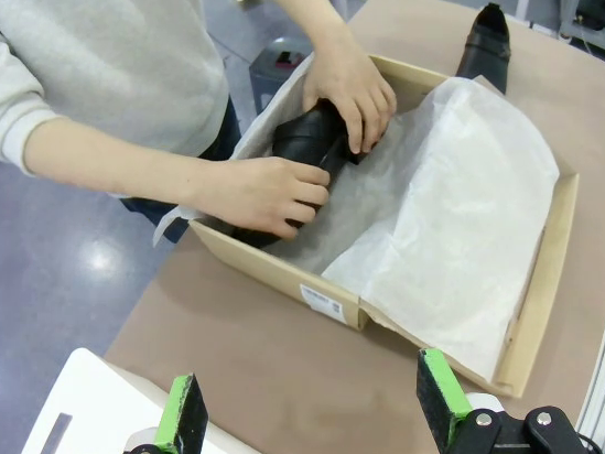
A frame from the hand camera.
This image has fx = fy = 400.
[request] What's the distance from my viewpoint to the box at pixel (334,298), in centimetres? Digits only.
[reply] 38.6
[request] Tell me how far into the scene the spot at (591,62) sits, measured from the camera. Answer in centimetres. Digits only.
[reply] 63.0
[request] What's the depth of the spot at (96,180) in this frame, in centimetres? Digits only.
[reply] 38.5
